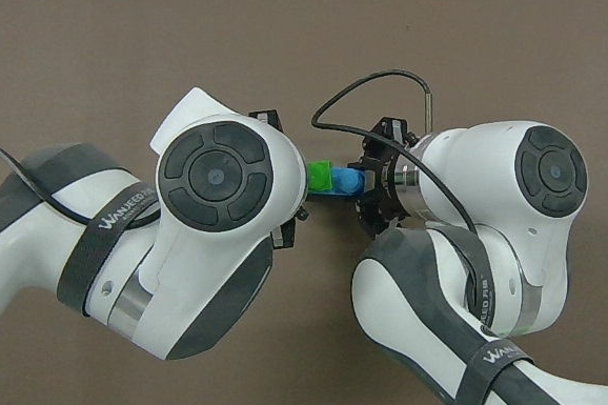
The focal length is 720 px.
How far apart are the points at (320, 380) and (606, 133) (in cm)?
44.8
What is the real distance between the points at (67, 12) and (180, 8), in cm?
13.7
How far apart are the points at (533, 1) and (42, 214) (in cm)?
62.6
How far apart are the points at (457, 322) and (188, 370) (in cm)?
46.7
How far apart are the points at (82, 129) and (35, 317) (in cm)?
22.5
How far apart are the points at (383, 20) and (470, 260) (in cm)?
43.7
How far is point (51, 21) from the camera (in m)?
0.88
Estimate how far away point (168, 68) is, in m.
0.88
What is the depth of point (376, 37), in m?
0.88
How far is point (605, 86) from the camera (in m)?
0.87
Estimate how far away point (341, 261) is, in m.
0.85
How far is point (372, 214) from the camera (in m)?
0.80
